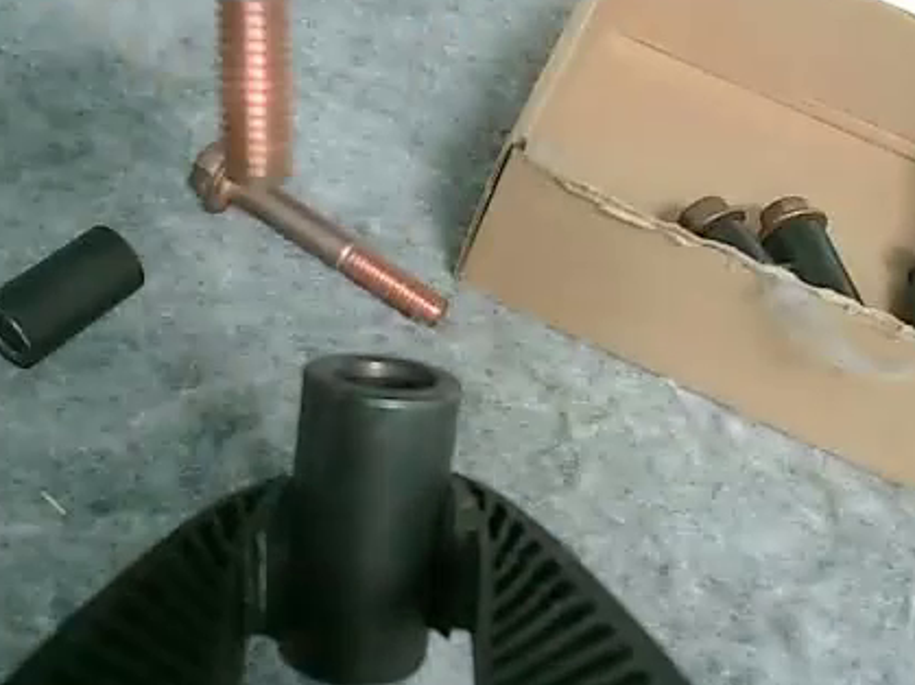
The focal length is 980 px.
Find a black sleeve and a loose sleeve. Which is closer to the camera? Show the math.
Black sleeve: at (372, 515), depth ≈ 11.1 cm
Loose sleeve: at (57, 295), depth ≈ 21.6 cm
Compare the depths: 11.1 < 21.6
Answer: black sleeve
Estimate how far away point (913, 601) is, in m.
0.234
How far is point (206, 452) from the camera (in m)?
0.213
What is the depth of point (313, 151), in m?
0.282
